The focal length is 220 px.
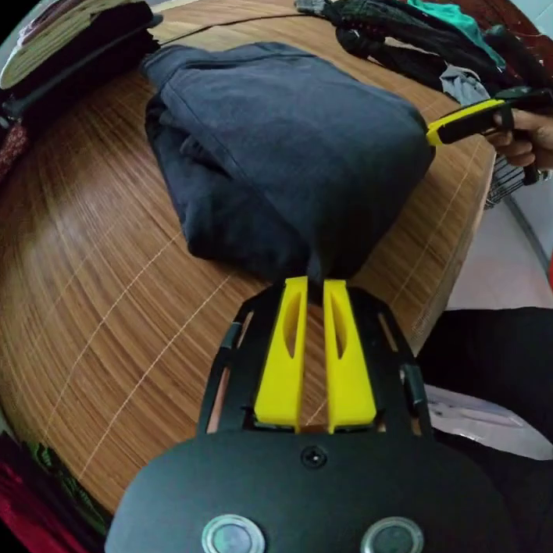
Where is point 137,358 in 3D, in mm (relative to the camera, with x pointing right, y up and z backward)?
(-154, -85, -208)

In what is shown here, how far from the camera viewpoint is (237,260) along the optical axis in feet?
0.733

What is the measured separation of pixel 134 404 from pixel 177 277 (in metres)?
0.152

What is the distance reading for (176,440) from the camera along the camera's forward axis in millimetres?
189

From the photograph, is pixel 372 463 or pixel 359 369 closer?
pixel 372 463

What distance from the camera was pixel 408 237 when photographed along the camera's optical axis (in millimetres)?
259

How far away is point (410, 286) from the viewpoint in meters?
0.244

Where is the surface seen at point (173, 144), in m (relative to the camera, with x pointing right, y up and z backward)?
(-0.132, 0.160, -0.235)

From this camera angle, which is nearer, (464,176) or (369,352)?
(369,352)

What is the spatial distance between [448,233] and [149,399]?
1.495 ft

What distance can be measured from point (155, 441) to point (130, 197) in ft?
0.961

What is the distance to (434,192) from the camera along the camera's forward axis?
28.5cm

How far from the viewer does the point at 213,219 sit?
205mm

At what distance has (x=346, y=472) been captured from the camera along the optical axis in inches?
1.53

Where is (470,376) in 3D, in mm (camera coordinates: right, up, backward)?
(430, -228, -338)

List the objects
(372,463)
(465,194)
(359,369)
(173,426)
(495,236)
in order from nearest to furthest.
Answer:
(372,463), (359,369), (173,426), (465,194), (495,236)

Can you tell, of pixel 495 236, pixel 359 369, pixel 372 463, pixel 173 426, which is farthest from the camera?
pixel 495 236

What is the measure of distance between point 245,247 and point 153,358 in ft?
0.500

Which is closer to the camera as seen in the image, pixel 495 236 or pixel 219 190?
pixel 219 190

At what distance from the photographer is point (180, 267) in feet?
0.766

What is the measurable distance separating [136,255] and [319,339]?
22.6 centimetres

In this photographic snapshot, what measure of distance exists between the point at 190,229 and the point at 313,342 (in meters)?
0.166

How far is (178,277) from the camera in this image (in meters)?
0.231
